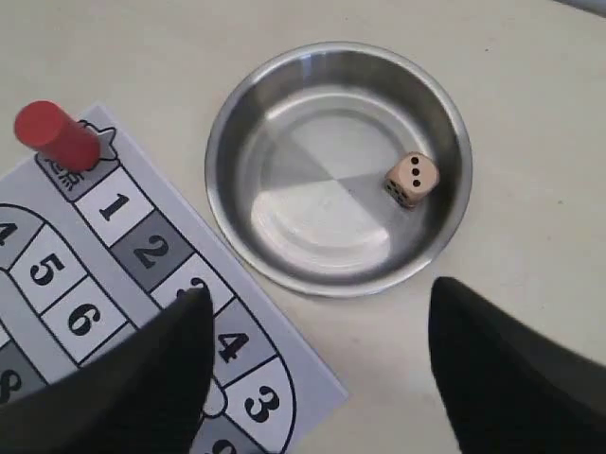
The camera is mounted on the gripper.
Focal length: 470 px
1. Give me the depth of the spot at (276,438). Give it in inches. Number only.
12
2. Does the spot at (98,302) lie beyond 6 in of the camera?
Yep.
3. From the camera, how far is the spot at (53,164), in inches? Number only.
15
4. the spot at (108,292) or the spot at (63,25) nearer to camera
spot at (108,292)
